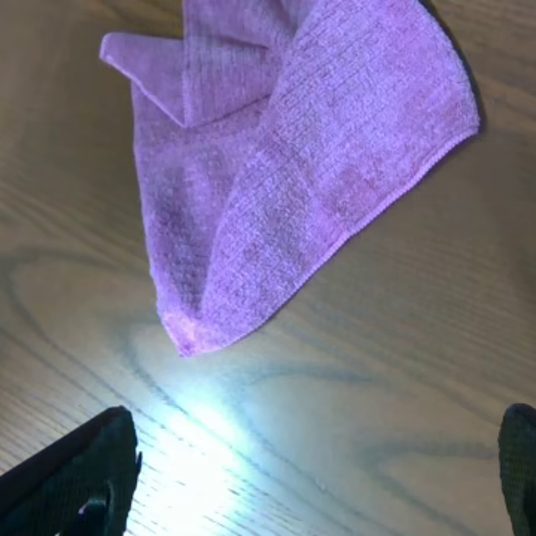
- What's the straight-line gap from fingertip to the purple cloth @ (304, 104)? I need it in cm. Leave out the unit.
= 27.1
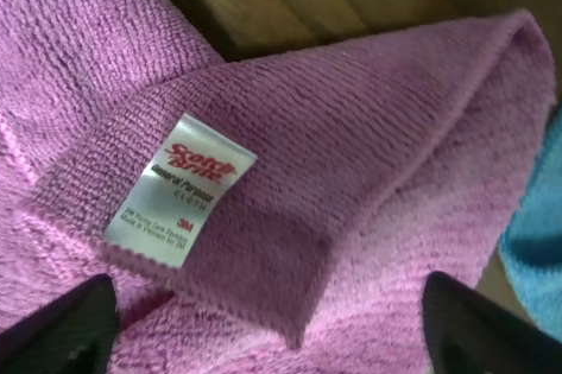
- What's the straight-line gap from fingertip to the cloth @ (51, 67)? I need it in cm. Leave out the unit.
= 8.6
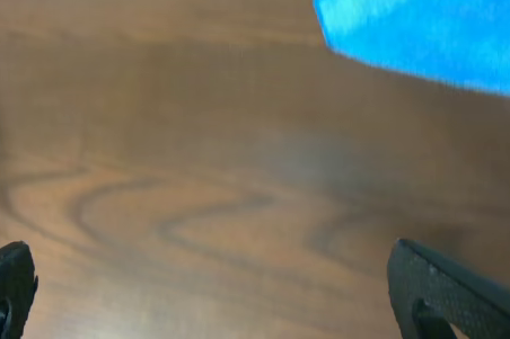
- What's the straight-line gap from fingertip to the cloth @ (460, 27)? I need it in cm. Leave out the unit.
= 38.2
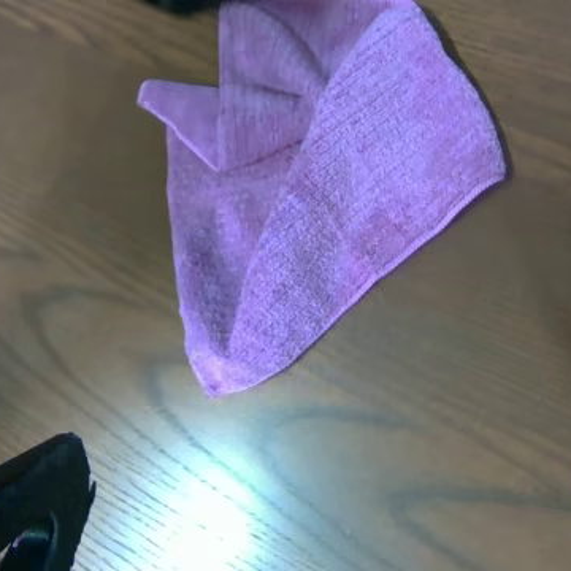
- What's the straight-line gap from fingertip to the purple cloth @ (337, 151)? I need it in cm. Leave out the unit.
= 29.1
